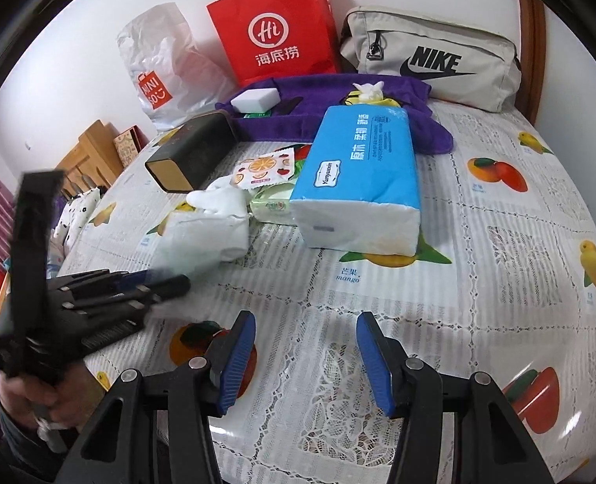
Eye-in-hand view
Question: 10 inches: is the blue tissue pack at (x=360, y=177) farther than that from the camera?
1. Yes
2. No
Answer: 2

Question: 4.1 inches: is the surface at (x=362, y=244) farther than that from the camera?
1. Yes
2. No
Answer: 1

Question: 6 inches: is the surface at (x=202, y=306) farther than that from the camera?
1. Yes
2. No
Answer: 1

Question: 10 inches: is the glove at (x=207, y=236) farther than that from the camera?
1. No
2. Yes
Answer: 1

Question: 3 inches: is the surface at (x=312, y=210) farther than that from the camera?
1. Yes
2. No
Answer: 1

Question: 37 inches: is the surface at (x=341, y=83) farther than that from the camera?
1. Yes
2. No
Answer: 2

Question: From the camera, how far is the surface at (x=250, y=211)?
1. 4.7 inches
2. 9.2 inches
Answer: 2

